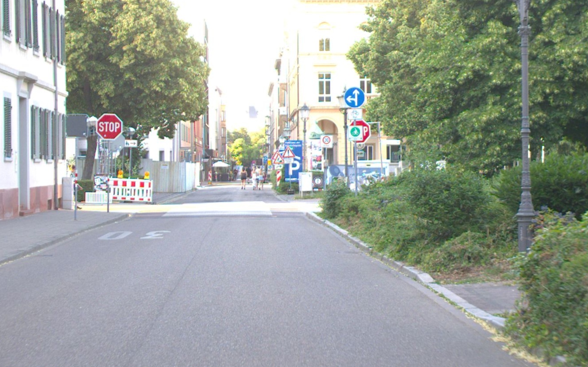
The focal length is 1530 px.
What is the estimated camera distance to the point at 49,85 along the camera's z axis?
46.7 metres

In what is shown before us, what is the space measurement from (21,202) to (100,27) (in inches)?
1139

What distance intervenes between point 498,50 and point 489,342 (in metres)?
29.0

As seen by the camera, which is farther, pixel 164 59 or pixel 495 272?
pixel 164 59

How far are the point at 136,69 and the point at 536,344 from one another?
58.4 m

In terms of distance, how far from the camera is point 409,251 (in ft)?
79.5

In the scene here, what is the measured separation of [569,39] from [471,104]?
5.12 meters

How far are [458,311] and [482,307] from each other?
1.80ft

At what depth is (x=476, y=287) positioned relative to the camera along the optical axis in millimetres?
19252

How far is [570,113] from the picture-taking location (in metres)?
41.3

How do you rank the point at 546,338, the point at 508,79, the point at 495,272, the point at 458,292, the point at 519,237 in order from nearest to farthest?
the point at 546,338 < the point at 458,292 < the point at 495,272 < the point at 519,237 < the point at 508,79

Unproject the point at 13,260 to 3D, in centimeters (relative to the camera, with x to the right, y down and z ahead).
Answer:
(-473, 128, 2565)

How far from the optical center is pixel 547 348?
12475 millimetres

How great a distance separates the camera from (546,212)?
2033cm

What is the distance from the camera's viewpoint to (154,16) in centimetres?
6886

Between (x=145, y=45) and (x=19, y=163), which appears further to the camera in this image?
(x=145, y=45)

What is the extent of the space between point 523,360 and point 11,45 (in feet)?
99.2

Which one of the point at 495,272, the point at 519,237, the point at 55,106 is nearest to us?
the point at 495,272

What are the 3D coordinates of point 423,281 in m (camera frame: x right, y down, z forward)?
(1.73, 1.30, 20.45)

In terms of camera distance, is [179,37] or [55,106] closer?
[55,106]

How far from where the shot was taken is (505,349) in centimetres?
1311

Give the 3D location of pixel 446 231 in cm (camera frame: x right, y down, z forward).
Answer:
(222, 70, 2216)

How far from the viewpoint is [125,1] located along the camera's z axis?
70.3 meters
